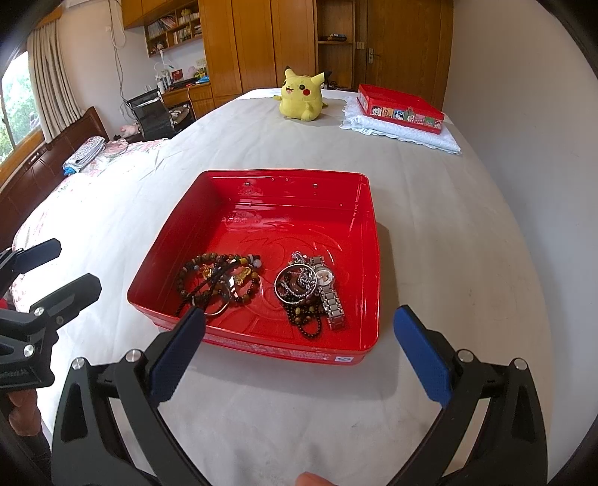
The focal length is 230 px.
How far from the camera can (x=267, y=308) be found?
25.0cm

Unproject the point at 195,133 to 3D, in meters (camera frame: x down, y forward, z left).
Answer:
(-0.352, 0.607, 0.330)

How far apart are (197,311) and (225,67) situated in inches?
95.54

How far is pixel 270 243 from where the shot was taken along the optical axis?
1.018 ft

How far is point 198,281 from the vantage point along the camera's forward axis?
0.895ft

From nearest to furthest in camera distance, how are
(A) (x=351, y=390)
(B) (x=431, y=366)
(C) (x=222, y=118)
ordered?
(B) (x=431, y=366), (A) (x=351, y=390), (C) (x=222, y=118)

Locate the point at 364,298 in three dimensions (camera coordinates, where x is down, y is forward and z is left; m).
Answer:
(0.060, 0.245, -0.072)

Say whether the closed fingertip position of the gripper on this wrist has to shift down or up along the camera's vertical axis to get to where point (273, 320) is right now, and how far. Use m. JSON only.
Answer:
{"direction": "down", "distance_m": 0.046}

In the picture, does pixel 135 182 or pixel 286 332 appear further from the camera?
pixel 135 182

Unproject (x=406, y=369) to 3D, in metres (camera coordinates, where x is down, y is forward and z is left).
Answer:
(0.128, 0.193, -0.110)

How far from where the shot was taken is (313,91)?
0.524 metres

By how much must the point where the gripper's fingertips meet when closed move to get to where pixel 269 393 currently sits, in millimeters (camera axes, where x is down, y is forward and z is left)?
(107, 59, 31)

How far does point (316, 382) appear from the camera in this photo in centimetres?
19.4

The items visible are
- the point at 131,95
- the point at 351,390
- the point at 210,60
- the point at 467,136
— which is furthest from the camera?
the point at 131,95

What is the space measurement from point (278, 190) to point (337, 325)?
20.7cm

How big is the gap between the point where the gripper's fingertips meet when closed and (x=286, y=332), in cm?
11.8

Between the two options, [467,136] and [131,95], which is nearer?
[467,136]

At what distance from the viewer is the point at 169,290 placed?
0.258 m

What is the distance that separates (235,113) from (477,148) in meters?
1.651

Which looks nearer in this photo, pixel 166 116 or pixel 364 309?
pixel 364 309

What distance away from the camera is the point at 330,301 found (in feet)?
0.778

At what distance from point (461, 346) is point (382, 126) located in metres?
0.541

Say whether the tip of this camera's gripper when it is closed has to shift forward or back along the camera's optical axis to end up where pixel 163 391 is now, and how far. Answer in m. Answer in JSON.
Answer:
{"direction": "back", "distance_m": 0.070}

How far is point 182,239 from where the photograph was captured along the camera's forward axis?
0.284 m

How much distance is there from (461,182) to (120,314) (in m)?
0.673

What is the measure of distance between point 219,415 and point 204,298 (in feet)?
0.448

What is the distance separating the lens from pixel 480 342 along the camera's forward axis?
197mm
